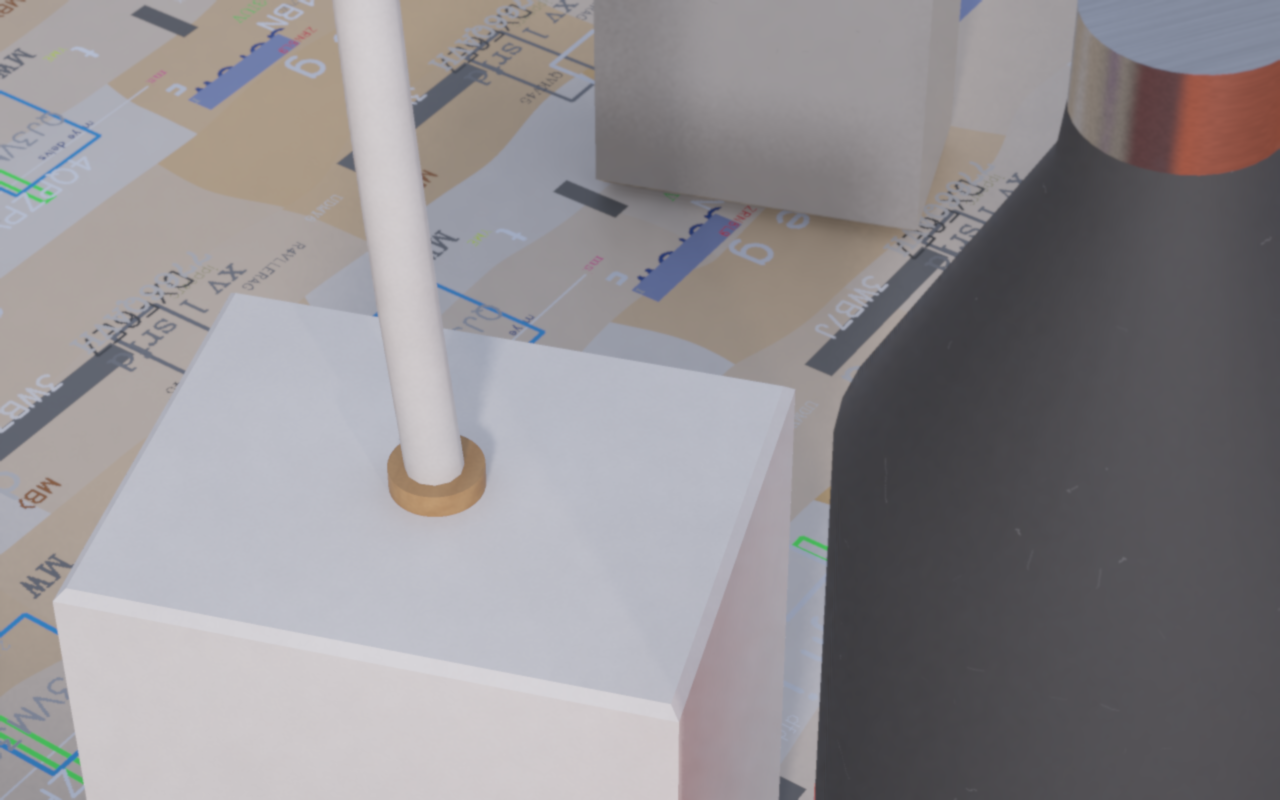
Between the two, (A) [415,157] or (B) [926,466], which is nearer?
(B) [926,466]

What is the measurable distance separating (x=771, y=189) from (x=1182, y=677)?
0.465m

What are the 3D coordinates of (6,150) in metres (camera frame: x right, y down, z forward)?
(-0.184, -0.072, 0.917)

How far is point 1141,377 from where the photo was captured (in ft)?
1.385

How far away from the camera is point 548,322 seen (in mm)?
857

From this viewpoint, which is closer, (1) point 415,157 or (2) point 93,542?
(1) point 415,157

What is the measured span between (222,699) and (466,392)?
0.080 m

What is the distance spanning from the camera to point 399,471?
0.595 meters

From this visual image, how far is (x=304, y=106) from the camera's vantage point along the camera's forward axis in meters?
0.933

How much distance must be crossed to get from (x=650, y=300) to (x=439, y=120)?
10.4 centimetres

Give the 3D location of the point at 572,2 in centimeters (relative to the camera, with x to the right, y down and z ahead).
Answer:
(-2.1, -12.2, 97.4)

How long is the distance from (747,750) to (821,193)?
0.893ft

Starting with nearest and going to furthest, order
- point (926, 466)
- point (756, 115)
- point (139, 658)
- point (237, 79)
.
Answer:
point (926, 466)
point (139, 658)
point (756, 115)
point (237, 79)

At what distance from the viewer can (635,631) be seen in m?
0.570

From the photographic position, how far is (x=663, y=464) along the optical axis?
0.604m

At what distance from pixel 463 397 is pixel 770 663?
90 millimetres

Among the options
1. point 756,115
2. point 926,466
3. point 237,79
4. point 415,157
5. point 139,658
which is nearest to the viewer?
point 926,466

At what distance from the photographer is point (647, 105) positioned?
877 mm

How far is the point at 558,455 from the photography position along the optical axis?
0.606 meters

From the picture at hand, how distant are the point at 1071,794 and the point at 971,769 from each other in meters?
0.015

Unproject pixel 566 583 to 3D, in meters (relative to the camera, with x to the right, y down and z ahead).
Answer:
(-0.013, 0.034, 0.579)

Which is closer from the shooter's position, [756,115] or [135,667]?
[135,667]

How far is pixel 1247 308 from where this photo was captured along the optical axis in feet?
1.382
